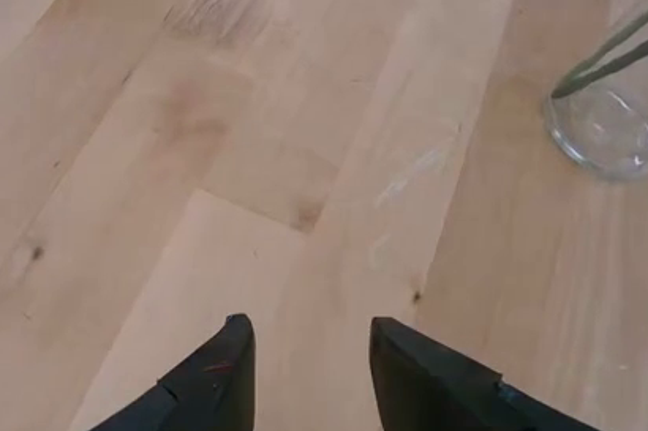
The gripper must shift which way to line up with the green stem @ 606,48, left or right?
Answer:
The answer is right.
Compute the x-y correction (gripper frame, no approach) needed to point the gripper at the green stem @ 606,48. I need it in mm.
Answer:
It's 155 millimeters right and 69 millimeters up in the gripper's frame.
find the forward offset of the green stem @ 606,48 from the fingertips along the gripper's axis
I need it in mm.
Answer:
Roughly 173 millimeters ahead of the tips.
